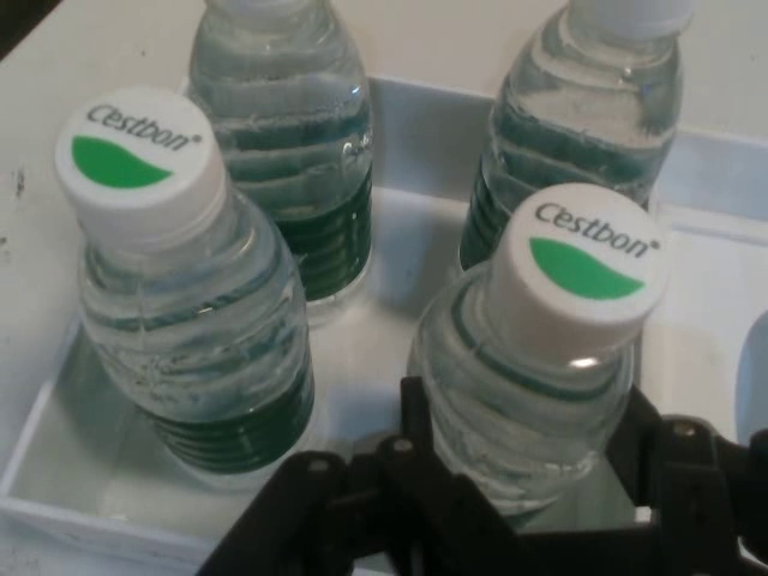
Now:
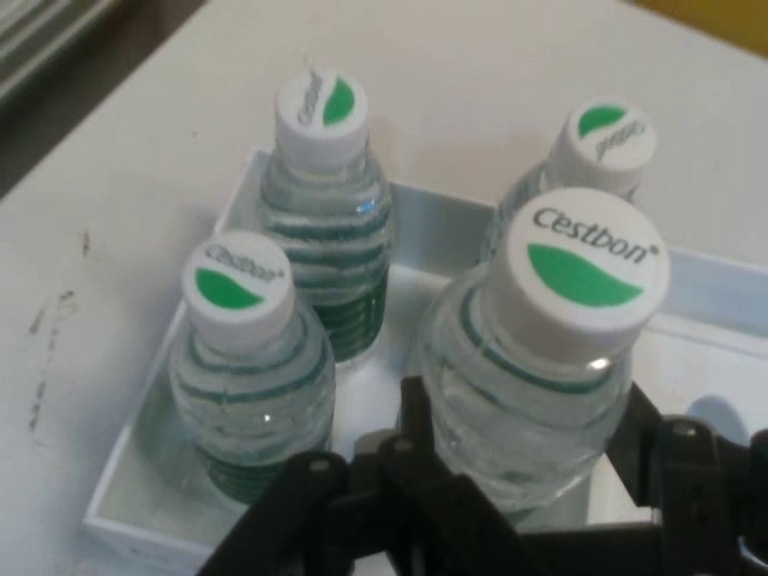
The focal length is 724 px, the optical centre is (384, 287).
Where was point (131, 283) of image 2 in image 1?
[72, 224]
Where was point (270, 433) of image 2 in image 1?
[213, 372]
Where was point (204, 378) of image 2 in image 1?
[113, 301]
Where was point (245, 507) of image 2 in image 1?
[210, 475]
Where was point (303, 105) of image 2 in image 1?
out of view
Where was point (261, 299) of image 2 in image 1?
[166, 174]
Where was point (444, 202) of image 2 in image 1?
[435, 99]
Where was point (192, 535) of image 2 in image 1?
[153, 512]
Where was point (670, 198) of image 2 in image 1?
[699, 96]
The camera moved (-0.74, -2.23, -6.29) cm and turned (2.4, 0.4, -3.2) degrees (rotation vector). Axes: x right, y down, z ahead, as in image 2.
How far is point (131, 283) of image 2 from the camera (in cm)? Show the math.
Match in image 1: (72, 224)
Lens distortion: small
With the camera's turn undone = (72, 224) rotated by (-2.4, -0.4, 3.2) degrees = (70, 237)
Shift in x = 70 − 131 = -61 px
Pixels from centre = 70 − 384 = -314 px
Depth = (focal length × move right − pixels from centre × move ahead) / shift = (724 × (-0.74) − (-314) × (-6.29)) / (-61) = (-535.76 − 1975.06) / (-61) = -2510.82 / (-61) = 41.2 cm
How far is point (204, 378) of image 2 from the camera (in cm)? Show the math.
Match in image 1: (113, 301)
Lens distortion: small
With the camera's turn undone = (113, 301) rotated by (-2.4, -0.4, 3.2) degrees = (106, 316)
Shift in x = 106 − 204 = -98 px
Pixels from centre = 106 − 384 = -278 px
Depth = (focal length × move right − pixels from centre × move ahead) / shift = (724 × (-0.74) − (-278) × (-6.29)) / (-98) = (-535.76 − 1748.62) / (-98) = -2284.38 / (-98) = 23.3 cm
